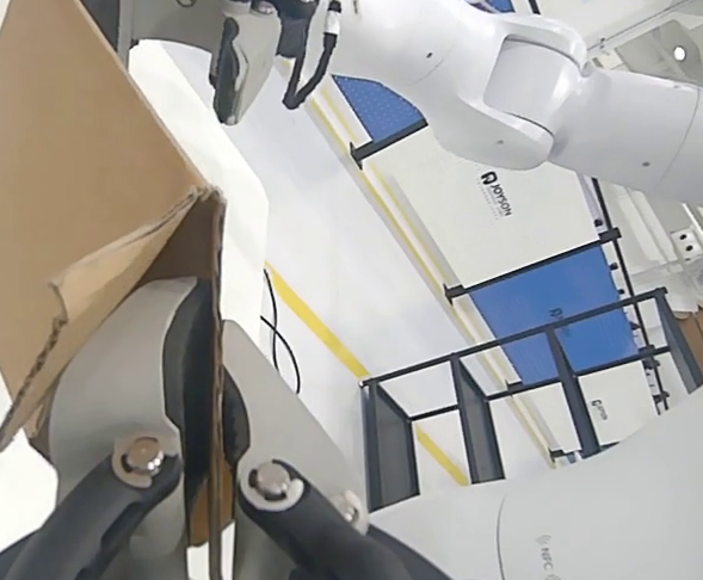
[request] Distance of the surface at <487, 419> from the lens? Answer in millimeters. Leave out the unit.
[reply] 2285
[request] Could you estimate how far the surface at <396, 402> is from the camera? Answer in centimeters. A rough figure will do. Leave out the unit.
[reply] 248
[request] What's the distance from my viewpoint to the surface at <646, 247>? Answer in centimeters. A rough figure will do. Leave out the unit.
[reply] 474
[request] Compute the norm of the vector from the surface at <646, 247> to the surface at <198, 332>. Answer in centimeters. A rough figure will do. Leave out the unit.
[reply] 512
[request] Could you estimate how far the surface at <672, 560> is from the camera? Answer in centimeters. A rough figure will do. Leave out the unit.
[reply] 42
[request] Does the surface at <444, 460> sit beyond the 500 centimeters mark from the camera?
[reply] no
